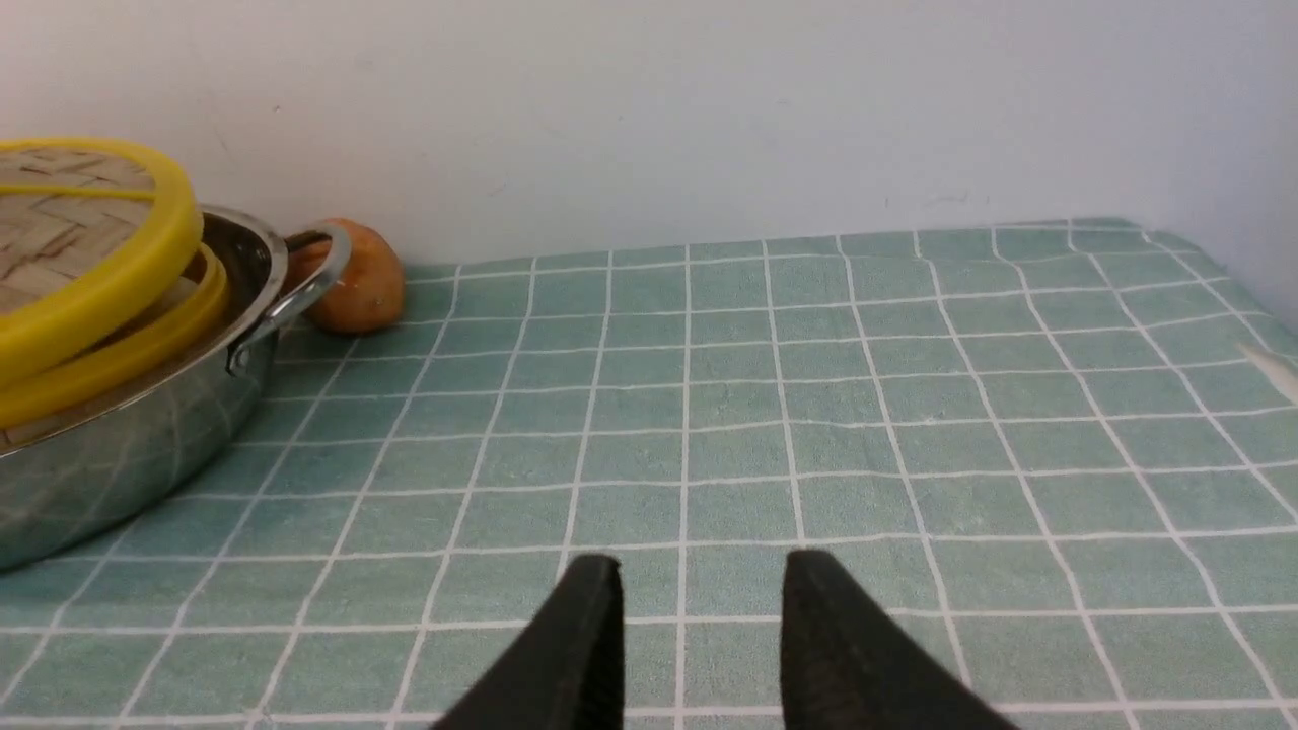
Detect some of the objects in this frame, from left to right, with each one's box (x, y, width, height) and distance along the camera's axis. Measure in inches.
- metal bowl: [0, 207, 351, 363], 14.5 in
- yellow round basket: [0, 139, 202, 252], 15.7 in
- yellow round basket: [0, 245, 229, 184], 16.1 in
- orange pumpkin: [284, 218, 121, 117], 20.0 in

